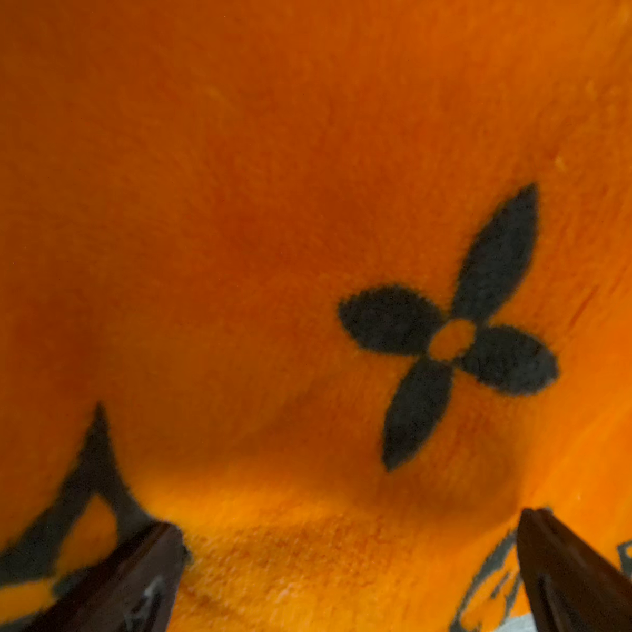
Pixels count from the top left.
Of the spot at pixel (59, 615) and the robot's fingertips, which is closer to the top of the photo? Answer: The robot's fingertips.
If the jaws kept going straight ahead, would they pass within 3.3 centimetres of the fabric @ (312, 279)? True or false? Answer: False.
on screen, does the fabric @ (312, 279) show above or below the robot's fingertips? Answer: Above.
